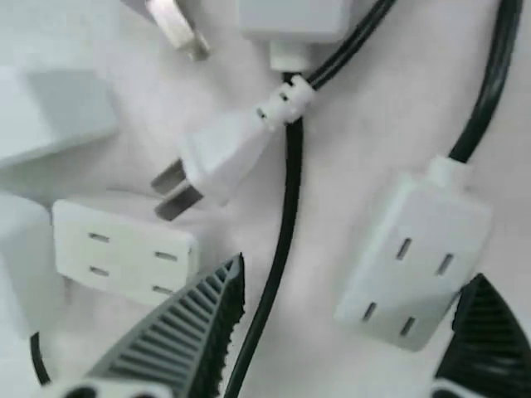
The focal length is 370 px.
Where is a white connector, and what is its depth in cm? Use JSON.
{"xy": [417, 256], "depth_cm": 10.6}
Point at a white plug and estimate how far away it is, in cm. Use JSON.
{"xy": [31, 289], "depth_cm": 12.9}
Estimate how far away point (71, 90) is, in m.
0.099
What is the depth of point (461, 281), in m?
0.107
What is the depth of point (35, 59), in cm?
11.9
